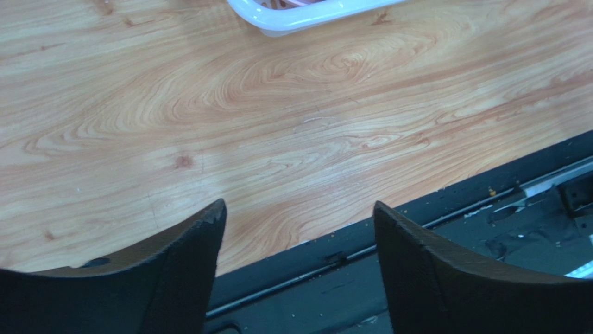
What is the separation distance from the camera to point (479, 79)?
358 millimetres

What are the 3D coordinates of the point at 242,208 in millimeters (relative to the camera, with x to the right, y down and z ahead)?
(-58, 38, 299)

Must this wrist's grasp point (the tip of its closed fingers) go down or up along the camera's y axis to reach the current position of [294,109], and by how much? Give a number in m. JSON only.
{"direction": "up", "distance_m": 0.082}

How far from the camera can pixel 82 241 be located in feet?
0.885

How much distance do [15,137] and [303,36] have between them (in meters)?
0.283

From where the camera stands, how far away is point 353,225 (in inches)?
13.07

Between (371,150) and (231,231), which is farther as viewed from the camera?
(371,150)

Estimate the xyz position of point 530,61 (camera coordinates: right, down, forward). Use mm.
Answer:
(288, -136, 374)

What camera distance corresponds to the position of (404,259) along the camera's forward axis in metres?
0.103

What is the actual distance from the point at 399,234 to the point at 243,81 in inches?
9.57

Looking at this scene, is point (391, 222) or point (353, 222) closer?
point (391, 222)

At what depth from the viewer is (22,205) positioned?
26.2cm

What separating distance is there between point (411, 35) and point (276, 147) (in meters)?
0.203

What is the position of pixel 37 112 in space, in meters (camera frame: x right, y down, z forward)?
(-0.236, -0.051, 0.266)

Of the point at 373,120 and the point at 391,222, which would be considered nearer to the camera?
the point at 391,222

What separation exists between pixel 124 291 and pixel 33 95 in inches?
11.81

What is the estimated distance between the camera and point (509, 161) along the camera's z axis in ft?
1.189

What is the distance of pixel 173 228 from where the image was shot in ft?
0.345

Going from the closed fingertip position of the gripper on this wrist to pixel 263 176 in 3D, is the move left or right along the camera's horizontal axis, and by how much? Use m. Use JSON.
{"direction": "left", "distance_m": 0.036}

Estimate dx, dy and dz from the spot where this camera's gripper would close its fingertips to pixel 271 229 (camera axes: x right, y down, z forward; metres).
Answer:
(-0.028, 0.041, 0.154)

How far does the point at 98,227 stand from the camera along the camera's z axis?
273 mm

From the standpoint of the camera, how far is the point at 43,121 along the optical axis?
26.7 centimetres

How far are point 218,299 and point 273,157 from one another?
6.02 inches

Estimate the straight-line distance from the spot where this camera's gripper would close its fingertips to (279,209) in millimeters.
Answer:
159

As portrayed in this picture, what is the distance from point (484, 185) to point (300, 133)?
0.802 ft
